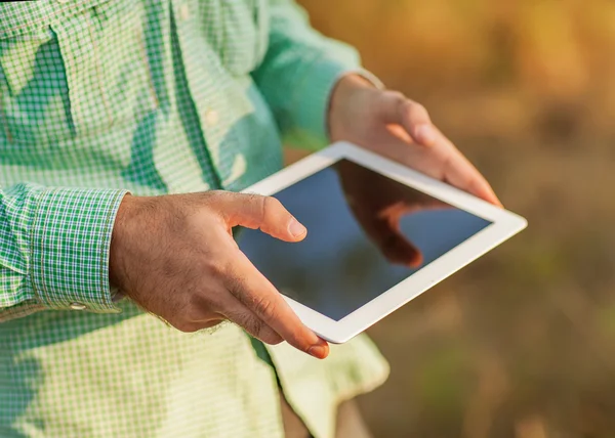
- Kindly provide the distance between the shirt cuff at (74, 249) and the surface at (434, 205).
- 29.6 centimetres
- How far away does the surface at (437, 143) sit from the point where this was shot?
- 106.0 centimetres
- What's the distance from my viewpoint to the shirt cuff at (74, 249)?
- 90.8 centimetres
- distance the tablet computer at (367, 237) and the surface at (227, 96)
- 17.8 centimetres
- Does the tablet computer lie beyond 200 centimetres of the camera? Answer yes or no.
- no
